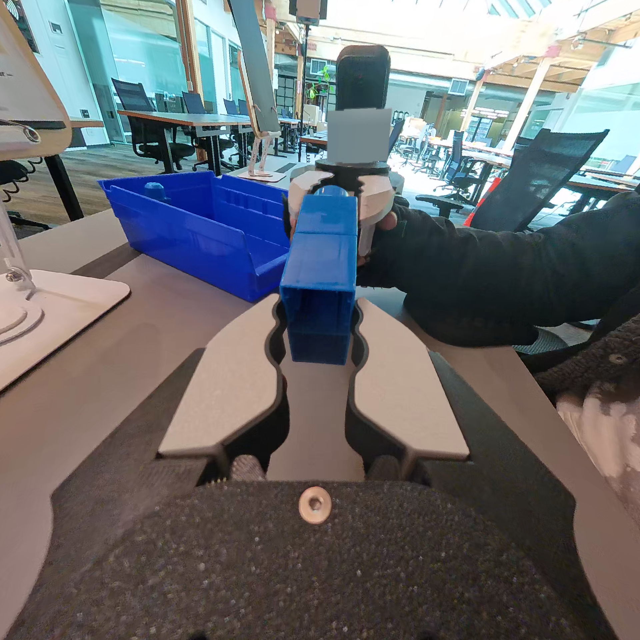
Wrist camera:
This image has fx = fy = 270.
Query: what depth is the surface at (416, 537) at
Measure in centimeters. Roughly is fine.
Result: Around 5 cm.
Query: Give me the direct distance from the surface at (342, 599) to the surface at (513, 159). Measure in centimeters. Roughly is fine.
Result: That's roughly 405 cm.
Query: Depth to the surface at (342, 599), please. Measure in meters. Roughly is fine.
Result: Estimated at 0.04 m.
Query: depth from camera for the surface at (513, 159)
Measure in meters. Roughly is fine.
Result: 2.96 m from the camera.
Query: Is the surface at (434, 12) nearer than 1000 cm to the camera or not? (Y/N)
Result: Y
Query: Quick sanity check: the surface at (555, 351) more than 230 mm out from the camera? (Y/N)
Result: Y
